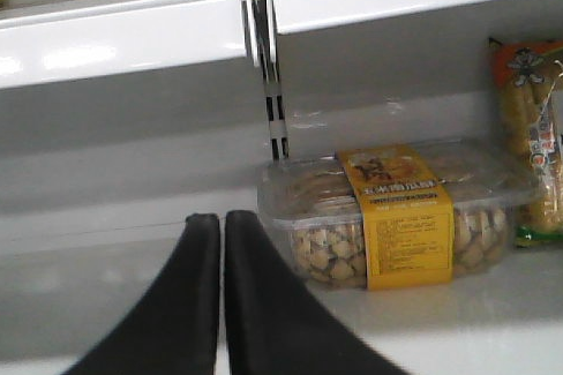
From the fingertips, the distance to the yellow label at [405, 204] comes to 38.6 cm.
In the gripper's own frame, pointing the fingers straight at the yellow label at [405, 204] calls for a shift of 15.7 cm to the right and 17.2 cm down.
